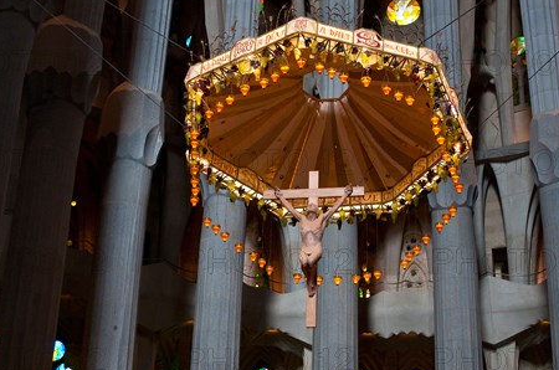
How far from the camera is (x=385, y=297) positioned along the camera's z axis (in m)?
19.6

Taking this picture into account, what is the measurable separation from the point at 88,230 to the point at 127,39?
4728mm

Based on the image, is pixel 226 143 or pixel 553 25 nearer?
pixel 226 143

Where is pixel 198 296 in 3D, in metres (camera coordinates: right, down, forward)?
(-1.32, 1.80, 16.41)

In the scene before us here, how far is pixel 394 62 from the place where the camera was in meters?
10.6

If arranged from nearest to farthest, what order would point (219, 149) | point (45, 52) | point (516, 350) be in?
point (219, 149) → point (45, 52) → point (516, 350)

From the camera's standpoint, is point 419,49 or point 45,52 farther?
point 45,52

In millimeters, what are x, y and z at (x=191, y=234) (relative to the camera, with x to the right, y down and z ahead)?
(-1891, 1060, 21890)

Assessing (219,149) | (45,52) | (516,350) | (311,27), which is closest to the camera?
(311,27)

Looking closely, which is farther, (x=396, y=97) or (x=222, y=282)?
(x=222, y=282)

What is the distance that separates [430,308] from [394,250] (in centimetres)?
308

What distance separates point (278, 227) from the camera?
22.0 metres

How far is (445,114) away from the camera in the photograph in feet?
36.8

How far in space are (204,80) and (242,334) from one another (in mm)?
9628

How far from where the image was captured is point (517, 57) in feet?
73.9

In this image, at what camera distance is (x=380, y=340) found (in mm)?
20299

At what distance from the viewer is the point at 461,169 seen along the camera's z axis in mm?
17661

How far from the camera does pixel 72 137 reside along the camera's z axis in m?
14.7

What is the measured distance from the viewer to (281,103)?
11.8 metres

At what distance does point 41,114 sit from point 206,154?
3.92 metres

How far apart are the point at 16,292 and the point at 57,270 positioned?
26.6 inches

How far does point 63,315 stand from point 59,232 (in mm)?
5807

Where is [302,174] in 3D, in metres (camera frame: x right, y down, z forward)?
(0.29, -0.13, 12.53)
